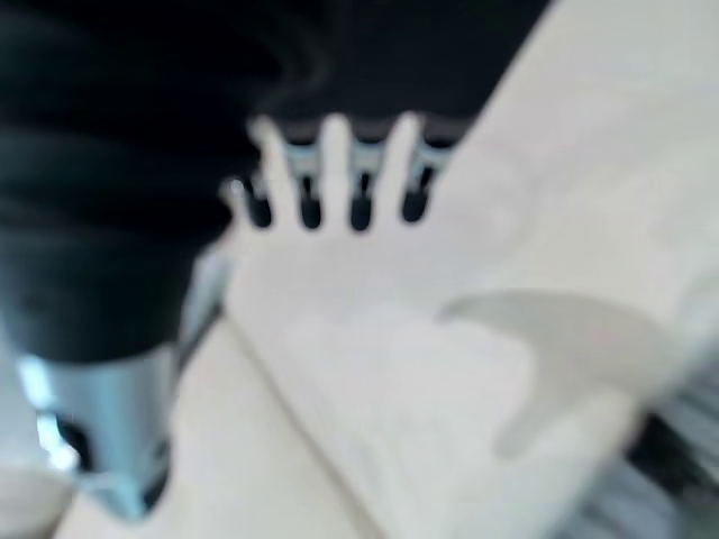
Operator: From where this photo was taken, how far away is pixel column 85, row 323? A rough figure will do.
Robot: 73 mm.
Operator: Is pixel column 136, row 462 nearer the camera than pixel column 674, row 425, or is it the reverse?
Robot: Pixel column 136, row 462.
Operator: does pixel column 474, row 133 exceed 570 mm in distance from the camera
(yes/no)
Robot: No.
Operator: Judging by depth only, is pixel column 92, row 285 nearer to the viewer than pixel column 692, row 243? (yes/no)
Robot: Yes.
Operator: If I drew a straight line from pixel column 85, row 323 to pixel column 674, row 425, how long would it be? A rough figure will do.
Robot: 277 mm.
